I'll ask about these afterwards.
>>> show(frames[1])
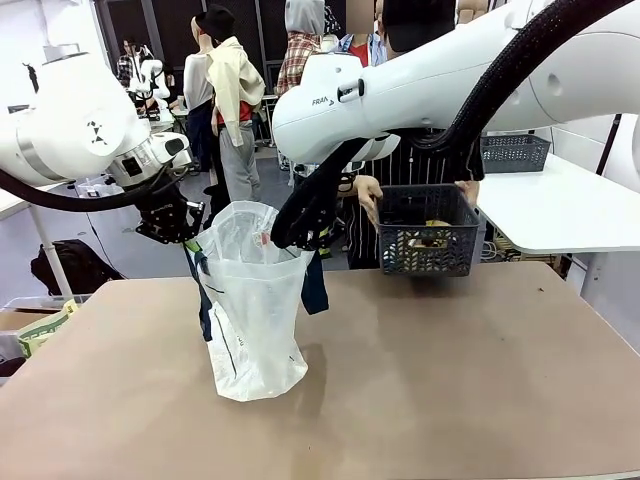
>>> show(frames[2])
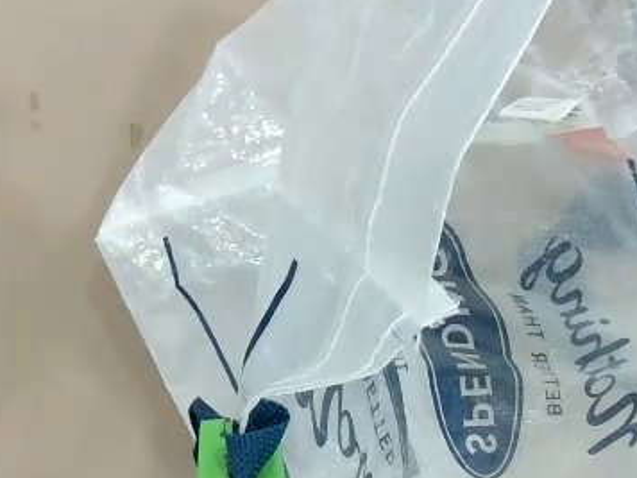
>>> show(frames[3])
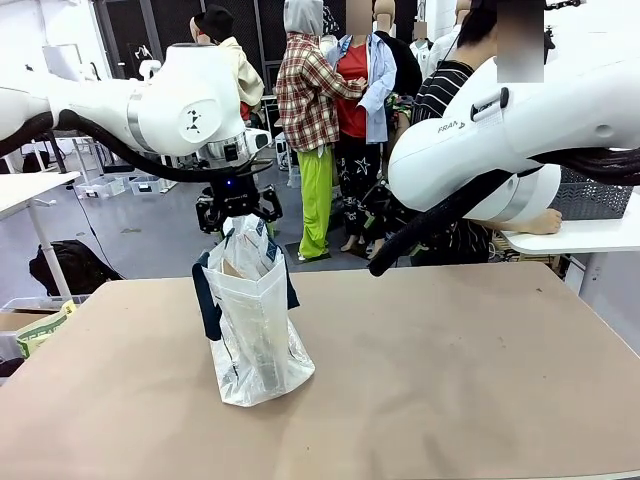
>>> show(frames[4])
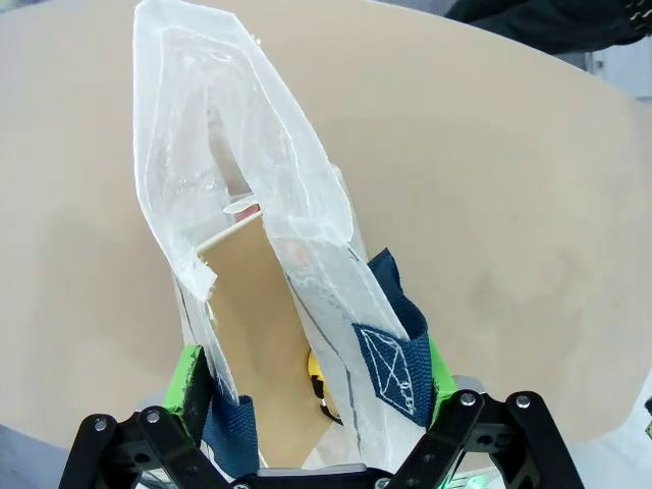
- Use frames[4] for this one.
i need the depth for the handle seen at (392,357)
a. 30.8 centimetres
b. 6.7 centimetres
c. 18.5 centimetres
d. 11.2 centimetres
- d.
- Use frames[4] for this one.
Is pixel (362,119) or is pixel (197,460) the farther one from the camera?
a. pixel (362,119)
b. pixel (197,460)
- a.
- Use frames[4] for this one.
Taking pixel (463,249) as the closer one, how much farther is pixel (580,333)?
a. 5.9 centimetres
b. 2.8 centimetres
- a.
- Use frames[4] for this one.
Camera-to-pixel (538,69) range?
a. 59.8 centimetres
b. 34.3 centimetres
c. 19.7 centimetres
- b.
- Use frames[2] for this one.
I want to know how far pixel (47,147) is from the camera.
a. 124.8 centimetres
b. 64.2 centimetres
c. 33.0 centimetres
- c.
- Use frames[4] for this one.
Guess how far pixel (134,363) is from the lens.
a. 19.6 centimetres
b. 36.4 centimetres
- b.
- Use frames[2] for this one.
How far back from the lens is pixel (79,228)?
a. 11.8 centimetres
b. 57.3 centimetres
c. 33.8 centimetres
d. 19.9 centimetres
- c.
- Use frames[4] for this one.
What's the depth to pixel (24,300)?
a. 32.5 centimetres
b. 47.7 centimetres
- a.
